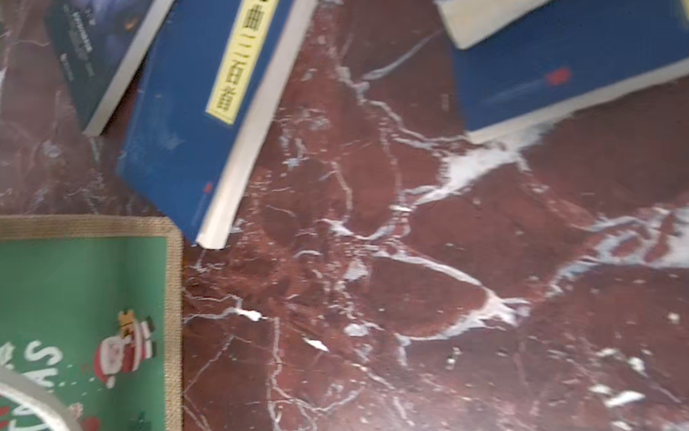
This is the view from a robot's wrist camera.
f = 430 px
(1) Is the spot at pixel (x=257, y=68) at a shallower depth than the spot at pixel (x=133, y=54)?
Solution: yes
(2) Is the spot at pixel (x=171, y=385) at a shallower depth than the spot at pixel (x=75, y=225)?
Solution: no
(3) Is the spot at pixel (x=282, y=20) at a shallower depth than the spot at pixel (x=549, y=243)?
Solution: no
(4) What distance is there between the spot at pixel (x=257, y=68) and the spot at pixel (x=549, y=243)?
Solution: 18.4 centimeters
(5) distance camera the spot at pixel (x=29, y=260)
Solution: 21.6 centimeters
